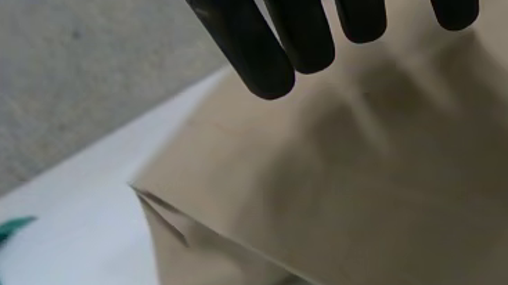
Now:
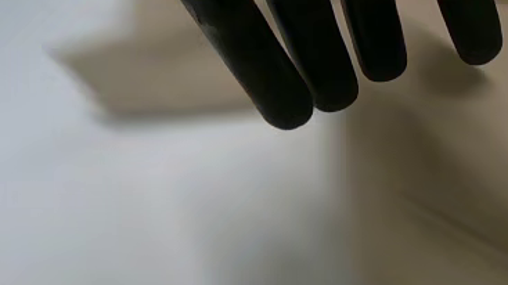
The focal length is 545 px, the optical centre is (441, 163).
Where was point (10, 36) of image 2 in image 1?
[83, 230]
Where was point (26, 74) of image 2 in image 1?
[82, 284]
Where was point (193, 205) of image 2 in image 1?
out of view
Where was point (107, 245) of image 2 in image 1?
out of view
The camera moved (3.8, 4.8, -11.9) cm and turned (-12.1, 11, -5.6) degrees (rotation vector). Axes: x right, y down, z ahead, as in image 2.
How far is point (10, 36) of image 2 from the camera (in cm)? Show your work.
Same point in image 1: (83, 230)
Lens distortion: too large to triangulate
Depth ≈ 42.6 cm
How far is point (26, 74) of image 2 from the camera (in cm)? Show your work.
Same point in image 1: (82, 284)
Lens distortion: small
Without the rotation = (82, 284) rotated by (12.1, -11, 5.6) degrees = (-89, 131)
Parallax in x = -89 − 26 = -115 px
Pixels from centre = -89 − 441 = -530 px
Depth = (focal length × move right − pixels from centre × move ahead) ÷ parallax = (545 × 3.8 − (-530) × (-11.9)) ÷ (-115) = (2071 − 6307) ÷ (-115) = -4236 ÷ (-115) = 36.8 cm
